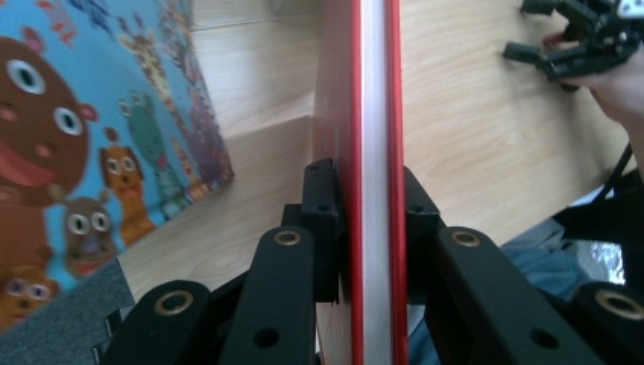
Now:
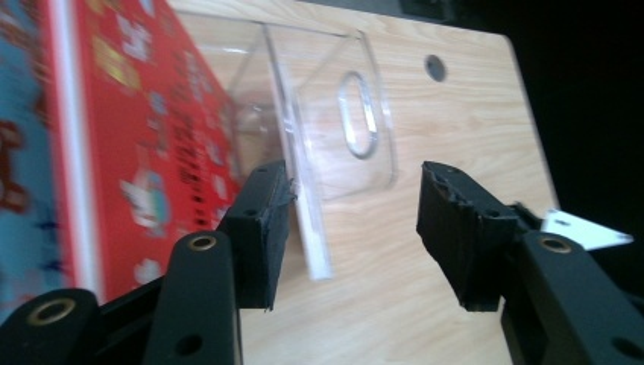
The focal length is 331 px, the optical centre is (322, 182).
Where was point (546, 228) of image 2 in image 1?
[623, 16]
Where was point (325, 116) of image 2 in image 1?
out of view
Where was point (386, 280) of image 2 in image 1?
[427, 96]
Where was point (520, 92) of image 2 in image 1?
out of view
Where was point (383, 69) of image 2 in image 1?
out of view
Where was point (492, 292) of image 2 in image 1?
on the gripper
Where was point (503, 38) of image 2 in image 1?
out of view
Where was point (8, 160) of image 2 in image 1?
moved
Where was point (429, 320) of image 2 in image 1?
[473, 140]
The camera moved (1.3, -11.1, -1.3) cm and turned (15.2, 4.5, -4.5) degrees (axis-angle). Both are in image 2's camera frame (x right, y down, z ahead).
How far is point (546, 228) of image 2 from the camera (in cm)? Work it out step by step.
Same point in image 1: (623, 16)
Lens distortion: small
With the camera's turn undone = (623, 16) rotated by (-15.2, -4.5, 4.5) degrees = (565, 141)
Parallax in y = 141 − 228 = -87 px
Pixels from centre = 141 − 182 = -41 px
Depth = (focal length × move down − pixels from centre × move ahead) ÷ parallax = (331 × (-11.1) − (-41) × (-1.3)) ÷ (-87) = (-3674.1 − 53.3) ÷ (-87) = -3727.4 ÷ (-87) = 42.8 cm
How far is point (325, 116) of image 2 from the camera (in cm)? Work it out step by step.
Same point in image 1: out of view, so can't triangulate
Depth by eye ≈ 34.3 cm
